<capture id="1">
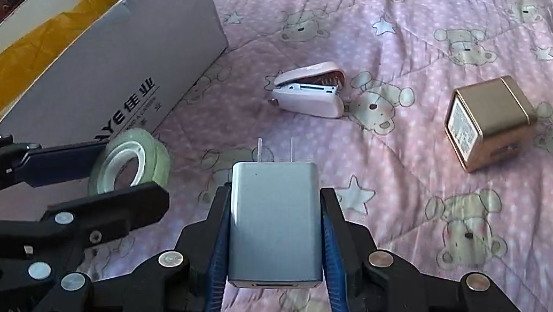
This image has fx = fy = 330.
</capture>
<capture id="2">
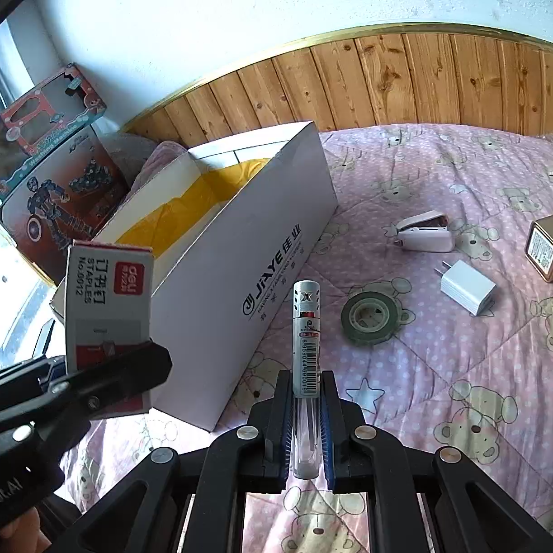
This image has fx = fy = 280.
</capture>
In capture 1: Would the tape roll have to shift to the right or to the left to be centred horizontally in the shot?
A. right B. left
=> A
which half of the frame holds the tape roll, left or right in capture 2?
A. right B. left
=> A
